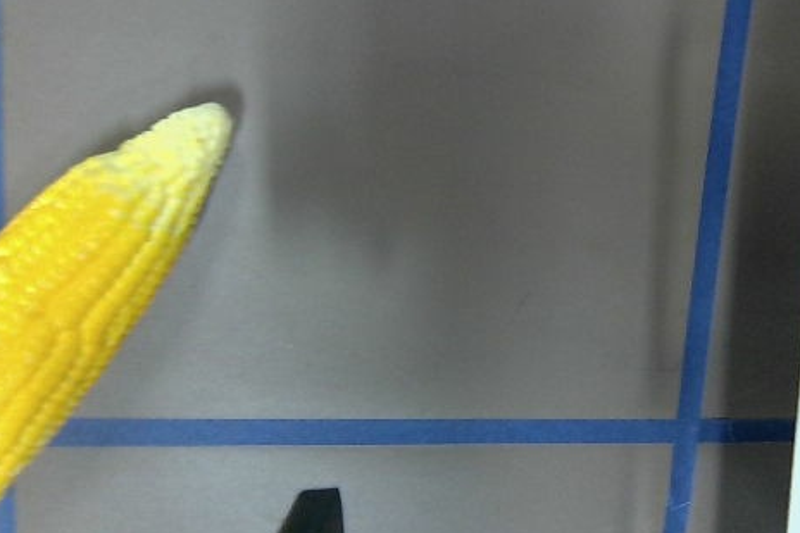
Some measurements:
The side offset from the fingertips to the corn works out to 140 millimetres left.
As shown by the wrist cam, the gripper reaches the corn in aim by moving up.
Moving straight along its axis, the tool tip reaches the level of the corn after 62 millimetres.
